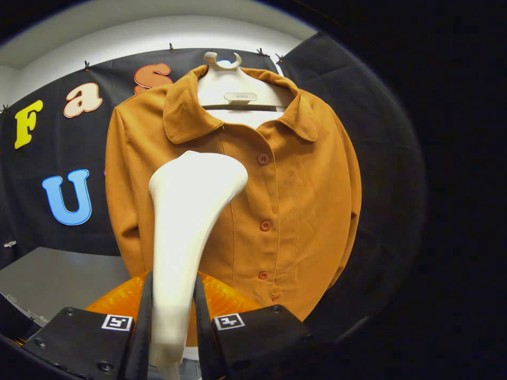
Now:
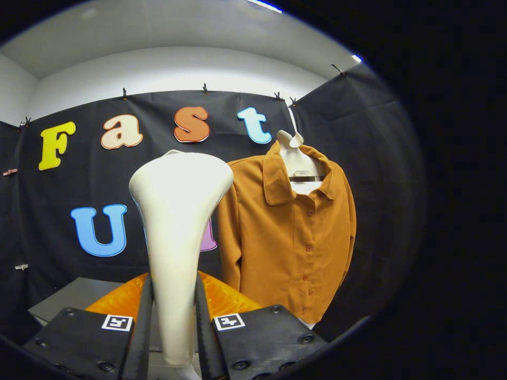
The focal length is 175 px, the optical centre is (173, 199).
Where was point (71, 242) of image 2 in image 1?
[46, 213]
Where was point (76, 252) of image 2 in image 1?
[51, 223]
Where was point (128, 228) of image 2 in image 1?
[91, 193]
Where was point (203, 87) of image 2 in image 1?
[169, 46]
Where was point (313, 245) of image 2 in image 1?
[275, 222]
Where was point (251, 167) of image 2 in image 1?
[153, 98]
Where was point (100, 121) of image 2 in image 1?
[64, 94]
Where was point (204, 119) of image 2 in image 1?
[167, 74]
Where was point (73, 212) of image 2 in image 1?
[43, 183]
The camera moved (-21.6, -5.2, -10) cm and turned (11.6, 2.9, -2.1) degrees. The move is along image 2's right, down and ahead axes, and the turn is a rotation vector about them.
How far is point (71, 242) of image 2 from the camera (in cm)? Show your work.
Match in image 1: (46, 213)
Lens distortion: too large to triangulate
Estimated depth ~ 87.6 cm
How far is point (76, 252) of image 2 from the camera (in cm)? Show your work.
Match in image 1: (51, 223)
Lens distortion: too large to triangulate
Estimated depth ~ 87.6 cm
